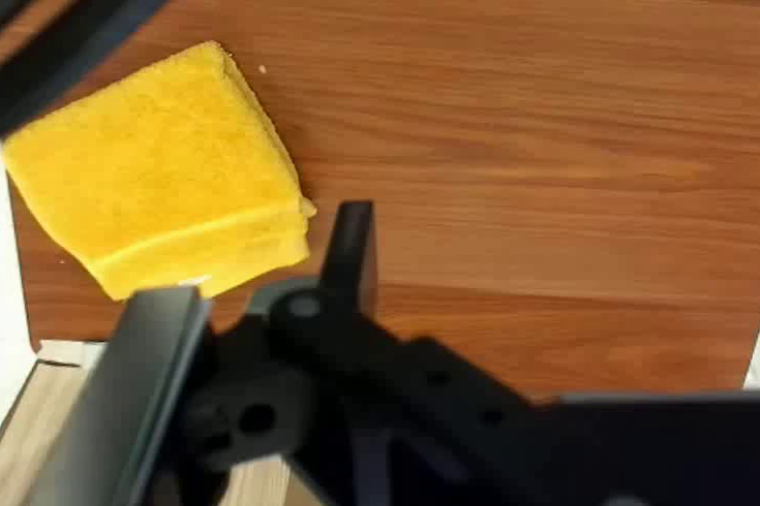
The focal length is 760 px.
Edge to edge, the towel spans 17.8 cm.
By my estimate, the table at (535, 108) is 54.1 cm from the camera.
